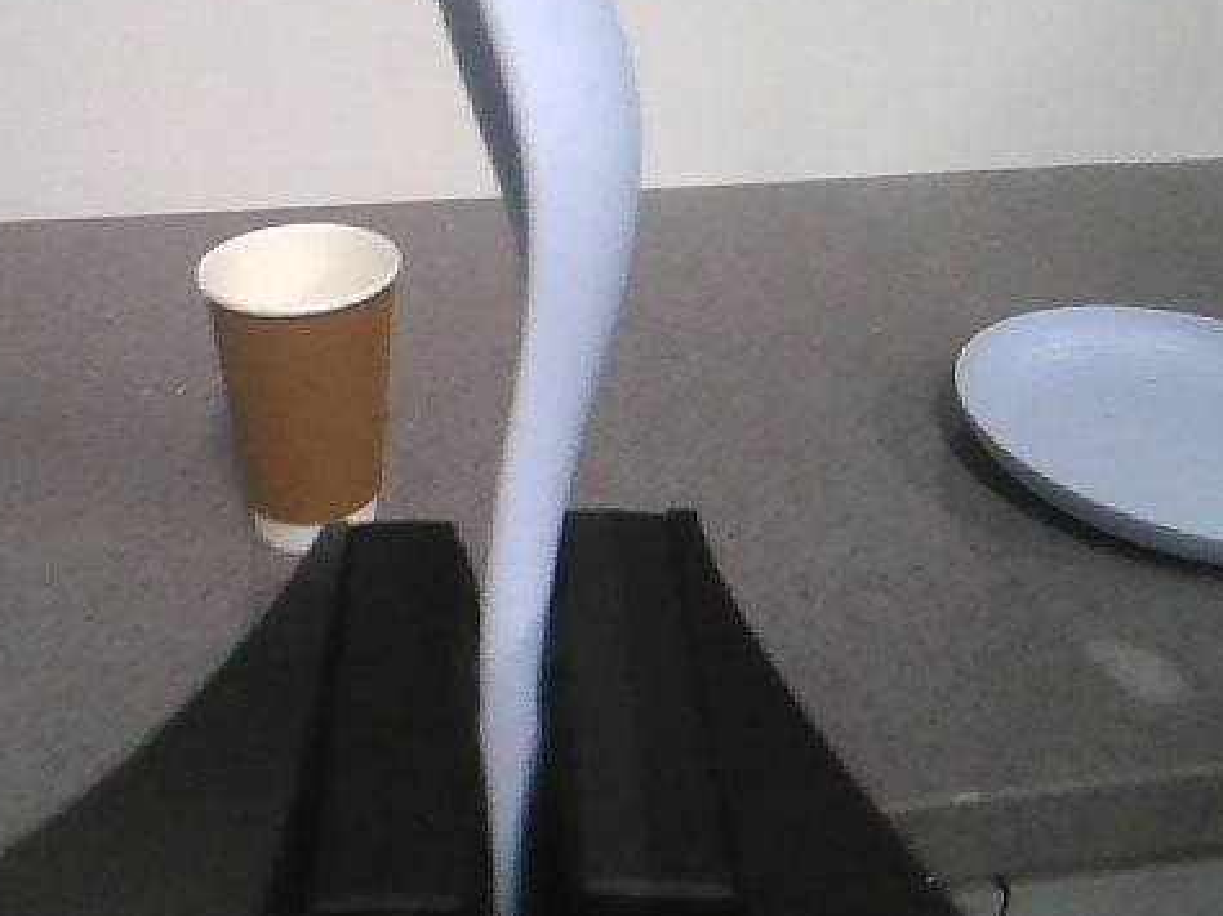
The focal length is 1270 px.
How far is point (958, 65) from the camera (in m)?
0.989
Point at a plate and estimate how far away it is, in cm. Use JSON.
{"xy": [1193, 437], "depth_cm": 65.3}
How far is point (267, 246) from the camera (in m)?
0.592
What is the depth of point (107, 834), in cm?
7.3
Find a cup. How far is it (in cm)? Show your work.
Location: (326, 388)
Opposite edges: (228, 403), (389, 366)
Size in the image = sqrt((389 - 228)**2 + (403 - 366)**2) = 165 px
Physical size ~ 7.1 cm
Distance from the camera = focal length * physical size / size in the image = 1270 * 7.1 / 165 = 54.6 cm
